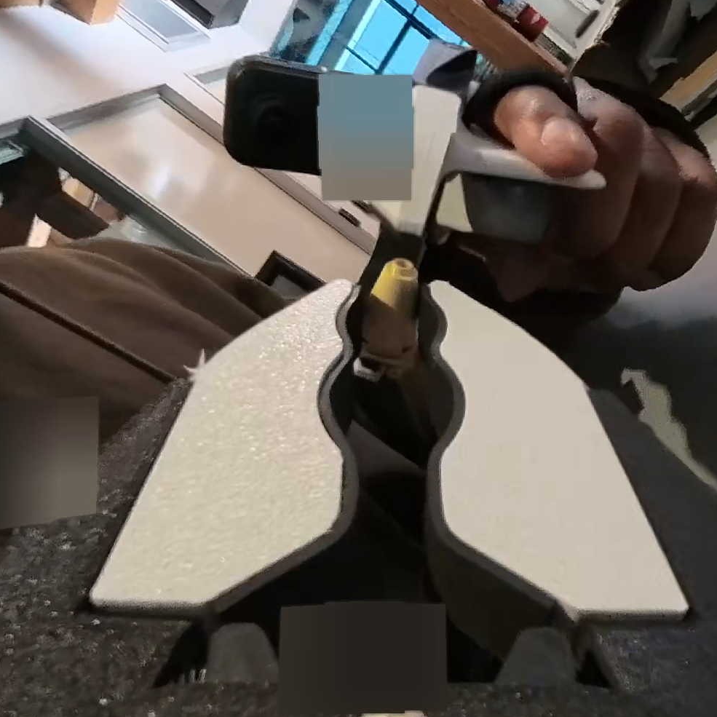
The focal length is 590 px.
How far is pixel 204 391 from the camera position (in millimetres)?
95

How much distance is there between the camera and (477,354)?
0.102m

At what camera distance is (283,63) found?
24.3cm

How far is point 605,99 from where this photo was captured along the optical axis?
0.180 metres

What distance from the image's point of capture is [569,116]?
0.160 meters

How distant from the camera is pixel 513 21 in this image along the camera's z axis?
265.7 centimetres

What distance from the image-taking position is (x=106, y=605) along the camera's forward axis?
0.067 meters

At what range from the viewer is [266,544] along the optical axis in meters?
0.072

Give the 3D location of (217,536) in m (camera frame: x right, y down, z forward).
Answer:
(-0.017, 0.021, 0.073)

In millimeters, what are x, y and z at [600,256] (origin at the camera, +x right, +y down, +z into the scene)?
(84, -36, 196)

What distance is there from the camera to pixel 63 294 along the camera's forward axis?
0.318m
